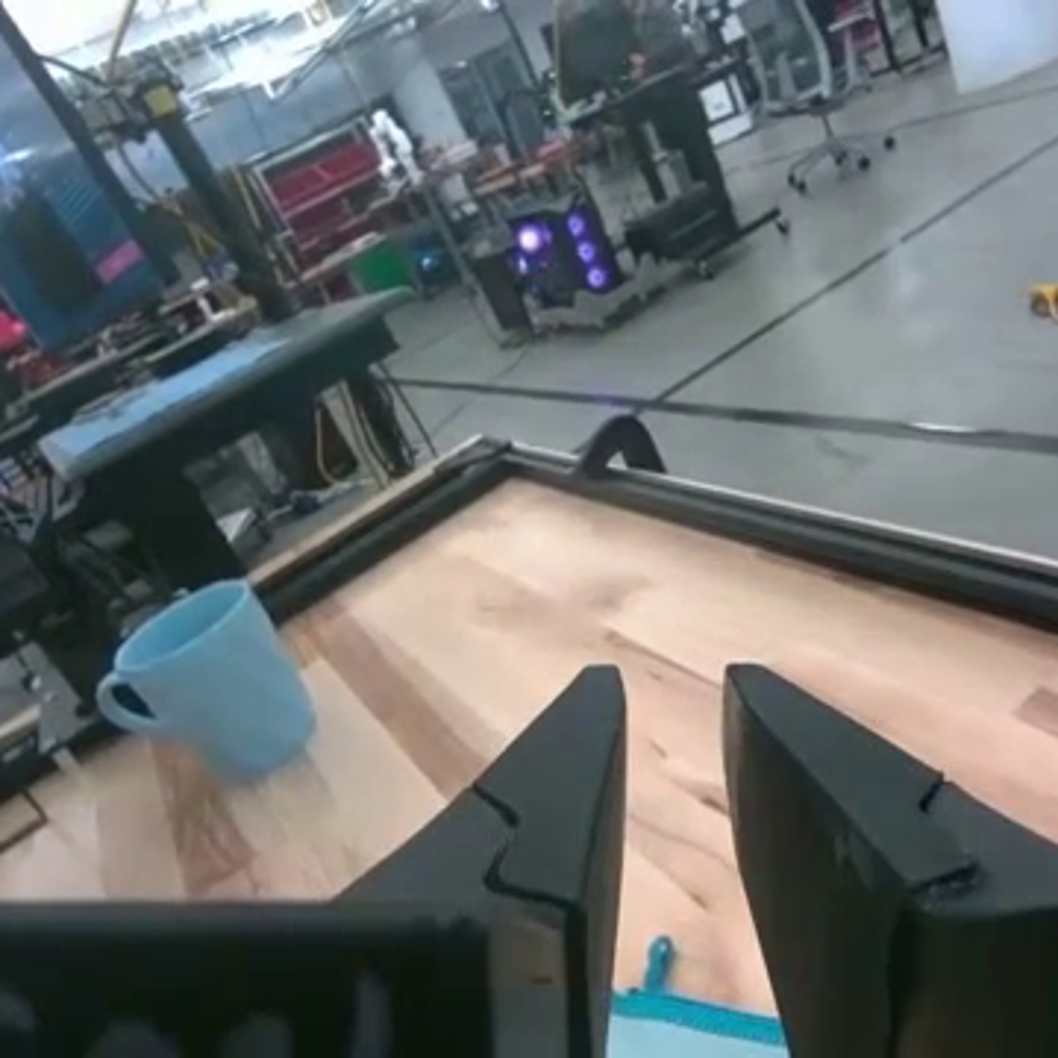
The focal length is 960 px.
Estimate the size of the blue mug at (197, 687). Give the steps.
Actual span ≈ 12.0 cm
Edge pixels: (156, 613), (249, 780)
Span in the image = √((249 − 156)² + (780 − 613)²) = 191 px
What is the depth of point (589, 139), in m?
4.744
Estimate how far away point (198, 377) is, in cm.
122.5
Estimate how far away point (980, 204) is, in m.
3.897
